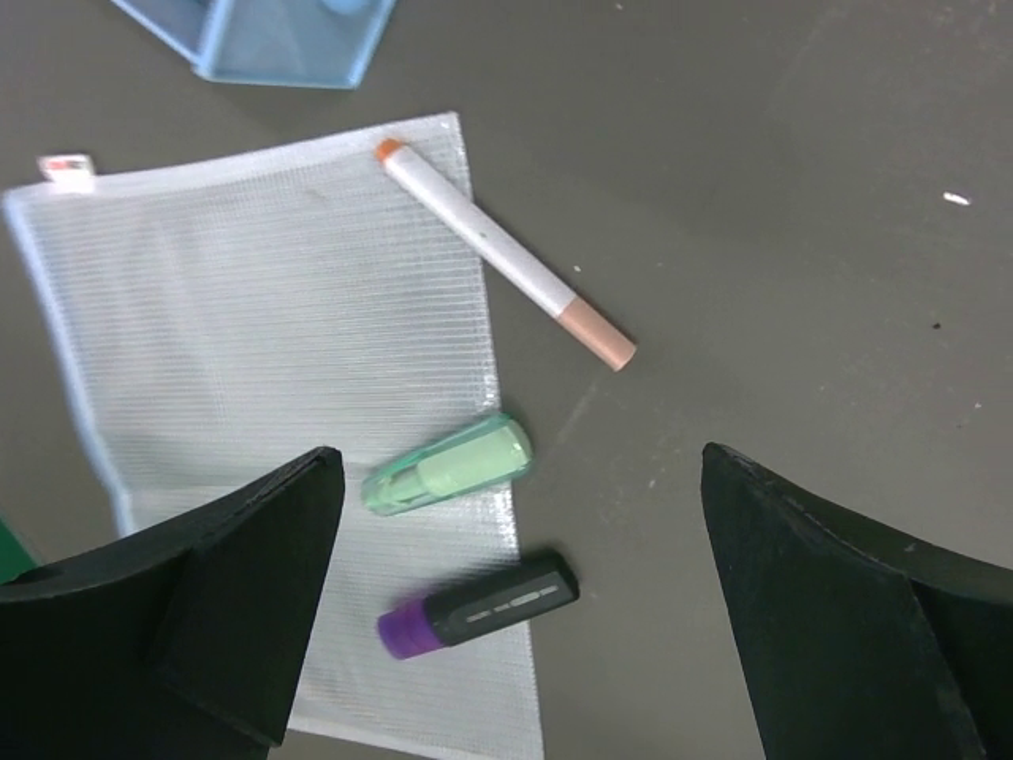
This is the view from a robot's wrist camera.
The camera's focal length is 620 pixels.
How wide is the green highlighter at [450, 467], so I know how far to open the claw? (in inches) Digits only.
1.0

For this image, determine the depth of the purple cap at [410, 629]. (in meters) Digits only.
0.298

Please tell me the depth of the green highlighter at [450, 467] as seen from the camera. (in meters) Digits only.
0.263

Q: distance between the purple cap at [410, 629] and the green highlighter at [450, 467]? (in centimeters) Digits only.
9.4

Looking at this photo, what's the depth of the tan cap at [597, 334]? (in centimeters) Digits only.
23.1

